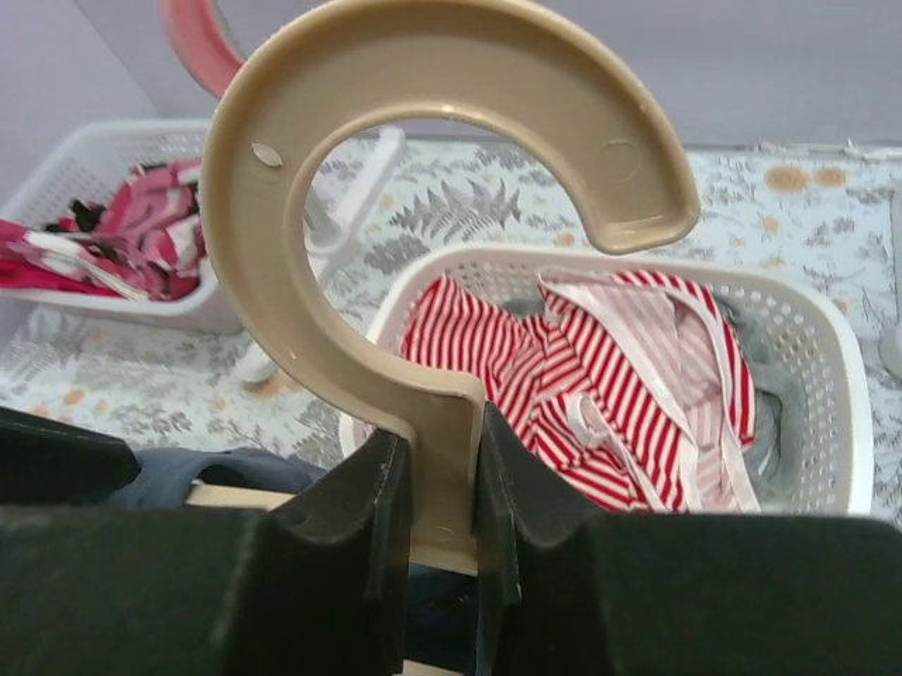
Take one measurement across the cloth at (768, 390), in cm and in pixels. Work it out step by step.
Actual span ≈ 13.5 cm
Opposite edges: (757, 321), (787, 494)
Span in pixels = √((787 - 757)² + (494 - 321)²) = 176 px
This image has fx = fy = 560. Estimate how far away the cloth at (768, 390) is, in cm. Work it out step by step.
Distance = focal length × actual span / span in pixels = 560 × 13.5 / 176 = 43.0 cm
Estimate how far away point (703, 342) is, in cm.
40.4
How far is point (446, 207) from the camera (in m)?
0.646
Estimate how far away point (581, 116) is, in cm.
7.5
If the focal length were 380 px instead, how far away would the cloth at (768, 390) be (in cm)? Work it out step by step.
Distance = focal length × actual span / span in pixels = 380 × 13.5 / 176 = 29.1 cm
